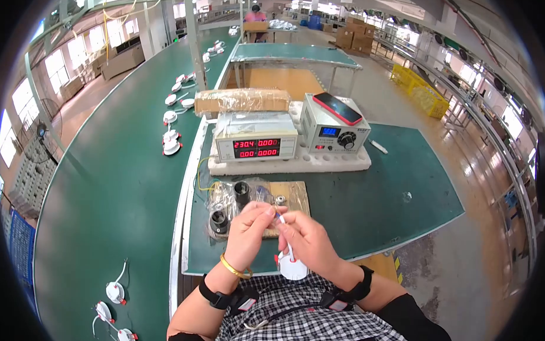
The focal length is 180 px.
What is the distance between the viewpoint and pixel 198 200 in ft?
1.65

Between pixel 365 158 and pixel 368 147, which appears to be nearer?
pixel 365 158

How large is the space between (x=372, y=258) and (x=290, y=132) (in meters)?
1.19

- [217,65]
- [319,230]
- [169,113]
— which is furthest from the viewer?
[217,65]

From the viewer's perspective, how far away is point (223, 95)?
1.671 ft

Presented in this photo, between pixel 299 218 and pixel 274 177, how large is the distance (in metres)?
0.30

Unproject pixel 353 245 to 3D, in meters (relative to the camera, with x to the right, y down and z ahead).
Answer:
(0.221, 0.204, 0.430)

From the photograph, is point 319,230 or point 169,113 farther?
point 169,113

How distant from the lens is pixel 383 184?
56.6 centimetres

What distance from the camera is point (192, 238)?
1.405 feet

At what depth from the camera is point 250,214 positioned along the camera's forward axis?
28.7 cm

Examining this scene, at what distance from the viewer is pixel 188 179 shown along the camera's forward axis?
1.806ft

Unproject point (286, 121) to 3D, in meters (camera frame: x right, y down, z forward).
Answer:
(0.039, -0.141, 0.505)

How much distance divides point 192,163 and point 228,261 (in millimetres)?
432

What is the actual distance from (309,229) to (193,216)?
354 mm

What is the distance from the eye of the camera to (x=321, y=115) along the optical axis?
0.51m

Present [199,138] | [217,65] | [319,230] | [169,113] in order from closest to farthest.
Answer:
[319,230] → [199,138] → [169,113] → [217,65]

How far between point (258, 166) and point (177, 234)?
0.32 meters

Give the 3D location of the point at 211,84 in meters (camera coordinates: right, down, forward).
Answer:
(-0.383, -0.544, 1.002)

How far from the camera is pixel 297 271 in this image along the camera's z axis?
30.7 centimetres

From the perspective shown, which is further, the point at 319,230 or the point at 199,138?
the point at 199,138

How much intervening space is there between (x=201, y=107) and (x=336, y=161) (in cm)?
46.9

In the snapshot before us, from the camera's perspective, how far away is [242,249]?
250mm
